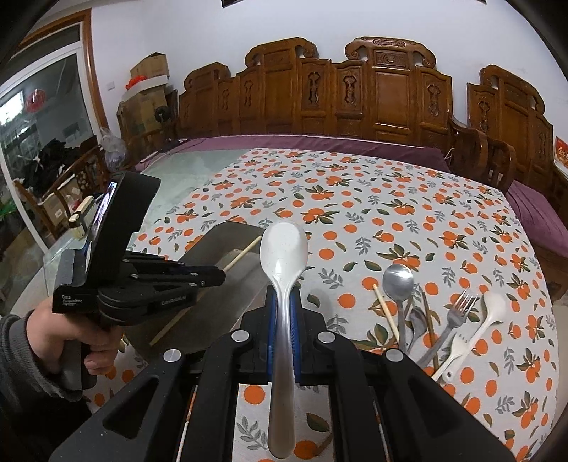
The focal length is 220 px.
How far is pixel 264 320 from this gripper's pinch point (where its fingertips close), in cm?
3.9

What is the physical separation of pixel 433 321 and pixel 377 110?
1.168m

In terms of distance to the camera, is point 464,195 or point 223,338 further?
point 464,195

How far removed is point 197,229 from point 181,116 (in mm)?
1842

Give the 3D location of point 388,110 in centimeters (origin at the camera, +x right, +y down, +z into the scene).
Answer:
(57.6, -70.5, 94.2)

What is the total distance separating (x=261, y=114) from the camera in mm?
1309

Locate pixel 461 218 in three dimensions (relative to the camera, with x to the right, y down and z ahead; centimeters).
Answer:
(35.5, -4.3, 32.6)

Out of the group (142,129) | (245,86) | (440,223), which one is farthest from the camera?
(142,129)

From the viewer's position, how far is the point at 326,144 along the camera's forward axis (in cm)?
102.5

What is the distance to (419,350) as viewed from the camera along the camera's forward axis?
18.0 centimetres

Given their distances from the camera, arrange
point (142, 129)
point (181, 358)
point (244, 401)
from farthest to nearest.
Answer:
point (142, 129) > point (244, 401) > point (181, 358)

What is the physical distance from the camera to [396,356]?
0.063 meters

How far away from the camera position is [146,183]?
122mm

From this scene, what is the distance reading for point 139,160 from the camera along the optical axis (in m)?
1.497

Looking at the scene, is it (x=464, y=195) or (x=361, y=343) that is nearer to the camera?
(x=361, y=343)

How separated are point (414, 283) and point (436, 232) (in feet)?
0.423

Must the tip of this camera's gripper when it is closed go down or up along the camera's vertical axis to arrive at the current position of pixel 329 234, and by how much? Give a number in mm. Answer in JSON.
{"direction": "up", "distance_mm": 45}

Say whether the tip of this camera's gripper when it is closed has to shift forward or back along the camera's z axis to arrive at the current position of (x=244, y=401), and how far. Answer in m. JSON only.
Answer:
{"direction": "forward", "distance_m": 0.040}

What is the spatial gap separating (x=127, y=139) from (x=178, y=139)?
50.1 cm

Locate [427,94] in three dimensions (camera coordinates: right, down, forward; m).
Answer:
(0.773, -0.776, 0.782)

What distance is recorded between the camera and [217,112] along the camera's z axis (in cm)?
146.4

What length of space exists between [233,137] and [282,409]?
159.5 centimetres

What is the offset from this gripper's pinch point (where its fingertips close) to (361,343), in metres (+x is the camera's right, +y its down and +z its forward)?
(0.082, 0.073, 0.073)

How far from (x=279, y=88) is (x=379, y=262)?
4.445 ft

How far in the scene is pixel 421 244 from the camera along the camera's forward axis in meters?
0.295

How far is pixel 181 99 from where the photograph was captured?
61.16 inches
